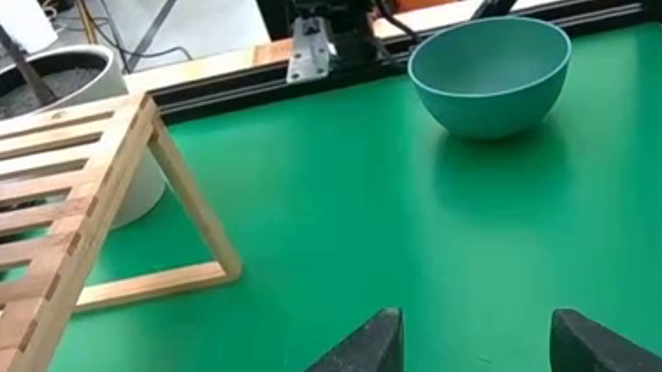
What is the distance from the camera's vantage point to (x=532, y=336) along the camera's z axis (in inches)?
14.23

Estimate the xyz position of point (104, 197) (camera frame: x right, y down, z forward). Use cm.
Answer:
(-11.8, 0.7, 32.4)

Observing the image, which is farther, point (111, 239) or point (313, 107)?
point (313, 107)

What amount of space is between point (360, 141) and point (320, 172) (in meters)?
0.06

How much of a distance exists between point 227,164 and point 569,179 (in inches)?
13.87

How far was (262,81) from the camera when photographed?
2.448 ft

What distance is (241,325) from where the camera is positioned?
0.45 metres

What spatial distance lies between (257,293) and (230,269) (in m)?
0.03

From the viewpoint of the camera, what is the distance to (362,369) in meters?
0.08

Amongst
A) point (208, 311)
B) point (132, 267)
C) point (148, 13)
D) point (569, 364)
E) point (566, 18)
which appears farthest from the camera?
point (148, 13)

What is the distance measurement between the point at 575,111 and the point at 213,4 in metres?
3.32

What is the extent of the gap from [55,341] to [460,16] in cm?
65.4

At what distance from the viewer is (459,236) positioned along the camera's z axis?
454 mm

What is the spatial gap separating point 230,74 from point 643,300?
1.886 ft

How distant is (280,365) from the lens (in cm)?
40.5

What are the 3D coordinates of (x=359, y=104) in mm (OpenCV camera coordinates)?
(34, -91, 656)

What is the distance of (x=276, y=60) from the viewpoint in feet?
2.55

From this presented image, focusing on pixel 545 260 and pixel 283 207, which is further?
pixel 283 207

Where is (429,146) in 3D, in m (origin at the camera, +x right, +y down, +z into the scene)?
(0.097, -0.039, 0.558)

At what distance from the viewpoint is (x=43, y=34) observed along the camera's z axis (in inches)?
147.00

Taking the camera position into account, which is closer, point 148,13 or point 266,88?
point 266,88

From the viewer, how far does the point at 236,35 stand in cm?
314.0

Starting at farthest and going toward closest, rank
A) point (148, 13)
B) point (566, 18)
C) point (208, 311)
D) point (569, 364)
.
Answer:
point (148, 13), point (566, 18), point (208, 311), point (569, 364)
